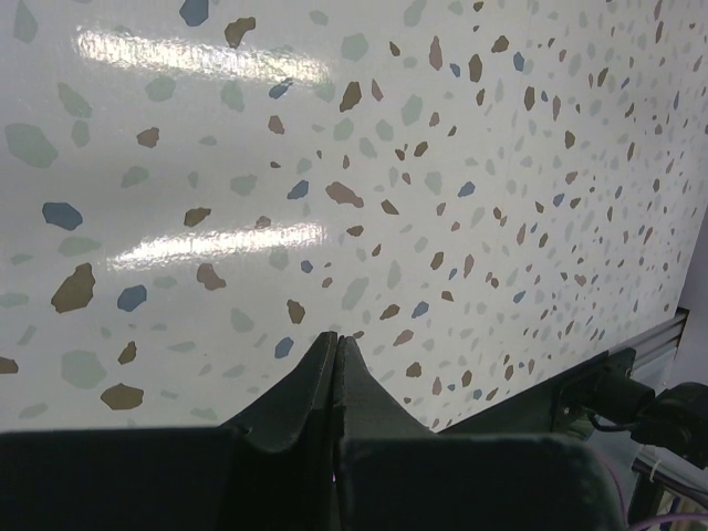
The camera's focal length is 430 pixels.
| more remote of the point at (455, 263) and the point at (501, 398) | point at (501, 398) |
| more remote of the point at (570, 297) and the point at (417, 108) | point at (570, 297) |
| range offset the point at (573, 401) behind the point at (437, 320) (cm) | 18.7 |
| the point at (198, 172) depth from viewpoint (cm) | 22.3 |
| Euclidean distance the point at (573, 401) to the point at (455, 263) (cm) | 32.8 |
